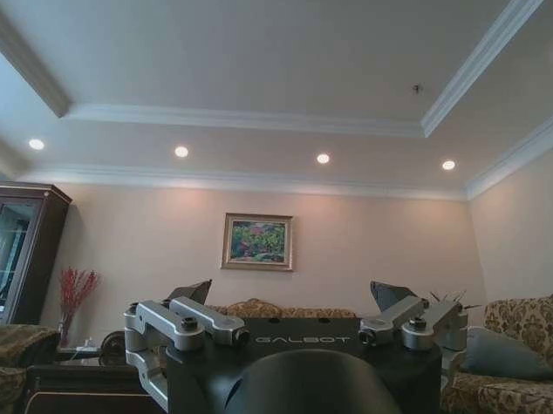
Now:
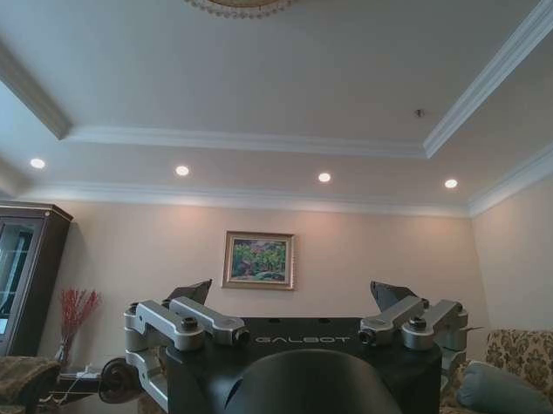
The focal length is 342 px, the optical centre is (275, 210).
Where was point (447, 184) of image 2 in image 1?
[445, 165]
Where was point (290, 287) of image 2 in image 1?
[288, 268]
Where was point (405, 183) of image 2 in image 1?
[403, 164]
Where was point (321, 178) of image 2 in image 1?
[320, 159]
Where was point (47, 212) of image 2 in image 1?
[46, 192]
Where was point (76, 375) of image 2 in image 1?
[75, 349]
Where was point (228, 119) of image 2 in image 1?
[227, 96]
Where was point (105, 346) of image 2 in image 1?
[104, 323]
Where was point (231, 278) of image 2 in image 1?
[230, 259]
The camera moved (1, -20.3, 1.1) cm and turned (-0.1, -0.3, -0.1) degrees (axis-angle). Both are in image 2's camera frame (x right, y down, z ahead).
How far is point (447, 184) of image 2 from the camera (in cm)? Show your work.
Match in image 1: (445, 165)
Lens distortion: small
Without the rotation = (445, 165) rotated by (0.1, 0.3, 0.1) degrees = (447, 165)
Parallax in y = 165 - 184 = -19 px
Pixels from centre = 165 - 210 = -45 px
Depth = (focal length * move down - pixels from centre * move ahead) / parallax = (342 * (-20.3) - (-45) * 1.1) / (-19) = (-6942.6 - (-49.5)) / (-19) = -6893.1 / (-19) = 362.8 cm
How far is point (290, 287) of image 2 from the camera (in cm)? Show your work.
Match in image 1: (288, 268)
Lens distortion: small
Without the rotation = (288, 268) rotated by (0.1, 0.3, 0.1) degrees = (290, 267)
Parallax in y = 267 - 287 = -20 px
Pixels from centre = 267 - 210 = 57 px
Depth = (focal length * move down - pixels from centre * move ahead) / parallax = (342 * (-20.3) - 57 * 1.1) / (-20) = (-6942.6 - 62.7) / (-20) = -7005.3 / (-20) = 350.3 cm
